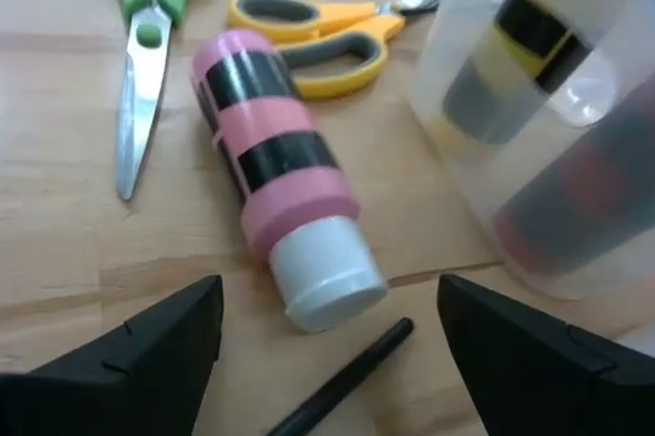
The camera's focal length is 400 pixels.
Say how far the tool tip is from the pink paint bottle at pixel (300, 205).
~26 millimeters
